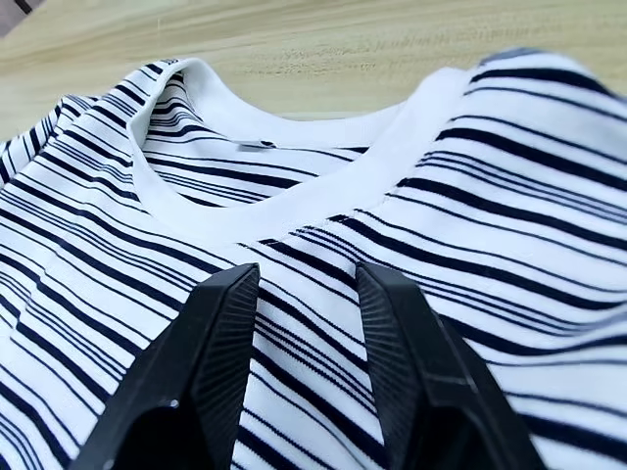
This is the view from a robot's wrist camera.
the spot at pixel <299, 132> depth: 14.9 cm
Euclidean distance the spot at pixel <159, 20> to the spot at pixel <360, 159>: 25.4 cm
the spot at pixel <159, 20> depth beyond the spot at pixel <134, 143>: 8.2 cm
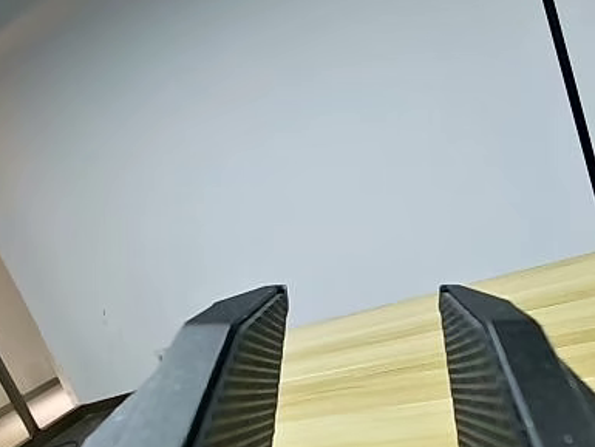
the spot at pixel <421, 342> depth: 69.3 cm
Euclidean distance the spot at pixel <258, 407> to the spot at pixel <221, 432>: 1.2 cm
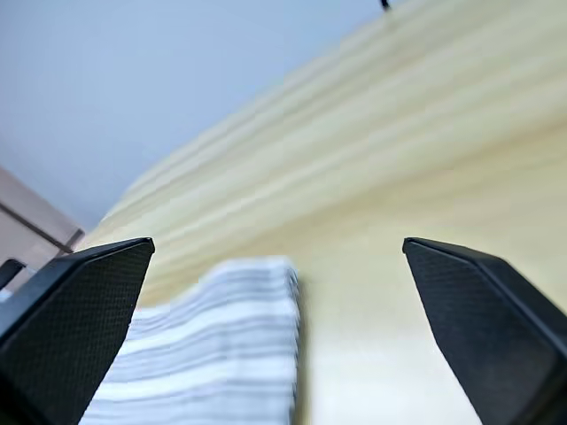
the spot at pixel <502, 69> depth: 24.8 cm
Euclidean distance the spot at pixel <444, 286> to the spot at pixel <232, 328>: 17.2 cm
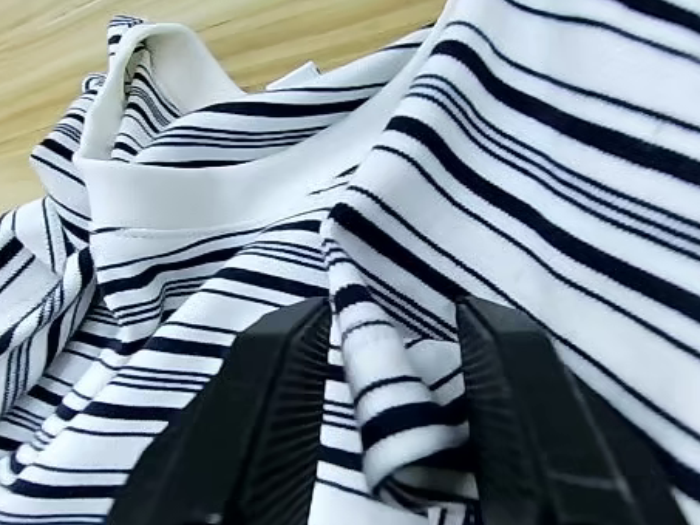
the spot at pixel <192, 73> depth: 18.7 cm
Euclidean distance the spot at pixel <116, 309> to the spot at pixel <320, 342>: 10.0 cm
